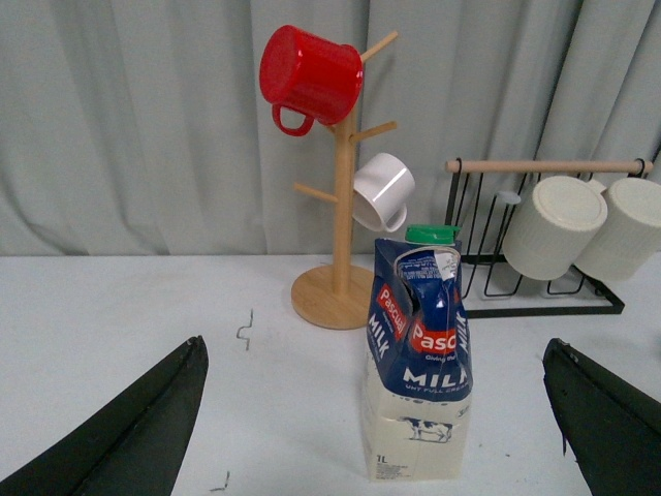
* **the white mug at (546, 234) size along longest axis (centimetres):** 11.6
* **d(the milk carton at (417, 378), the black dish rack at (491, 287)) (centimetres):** 34.8
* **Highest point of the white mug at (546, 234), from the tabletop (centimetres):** 16.8
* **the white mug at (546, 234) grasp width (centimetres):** 7.5
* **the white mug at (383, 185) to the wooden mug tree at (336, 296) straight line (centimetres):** 14.9
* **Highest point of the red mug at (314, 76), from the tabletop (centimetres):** 30.3
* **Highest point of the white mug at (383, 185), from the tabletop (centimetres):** 17.1
